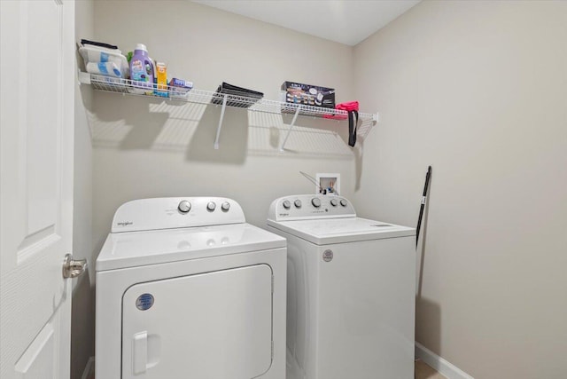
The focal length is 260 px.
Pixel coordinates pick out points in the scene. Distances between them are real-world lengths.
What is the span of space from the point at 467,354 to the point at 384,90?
187 cm

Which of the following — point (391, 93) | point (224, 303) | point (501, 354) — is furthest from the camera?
point (391, 93)

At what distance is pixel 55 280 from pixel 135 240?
0.60 m

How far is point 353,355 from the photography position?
1.37 meters

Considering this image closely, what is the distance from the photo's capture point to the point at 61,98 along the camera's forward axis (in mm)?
784

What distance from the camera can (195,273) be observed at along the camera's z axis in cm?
108

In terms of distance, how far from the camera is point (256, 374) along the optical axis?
120 cm

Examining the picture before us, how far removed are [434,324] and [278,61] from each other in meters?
2.22

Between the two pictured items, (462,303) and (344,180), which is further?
(344,180)

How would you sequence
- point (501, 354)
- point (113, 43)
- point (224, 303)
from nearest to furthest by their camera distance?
point (224, 303)
point (501, 354)
point (113, 43)

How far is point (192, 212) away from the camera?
1.66m

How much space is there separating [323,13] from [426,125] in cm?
113

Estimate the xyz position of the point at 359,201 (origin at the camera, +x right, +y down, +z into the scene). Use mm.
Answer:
(688, 105, 2398)

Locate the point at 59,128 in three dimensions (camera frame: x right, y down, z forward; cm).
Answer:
(-65, -18, 77)

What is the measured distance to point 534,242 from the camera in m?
1.27

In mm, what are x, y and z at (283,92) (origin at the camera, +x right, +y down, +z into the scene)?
(3, -740, 2025)

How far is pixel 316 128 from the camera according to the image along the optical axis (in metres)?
2.32

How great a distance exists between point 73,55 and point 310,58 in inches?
72.1

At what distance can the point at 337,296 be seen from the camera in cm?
133

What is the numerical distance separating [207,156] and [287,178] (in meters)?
0.66

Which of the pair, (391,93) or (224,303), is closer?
(224,303)

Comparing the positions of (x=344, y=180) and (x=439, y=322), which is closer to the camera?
(x=439, y=322)

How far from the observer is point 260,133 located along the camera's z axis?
209cm
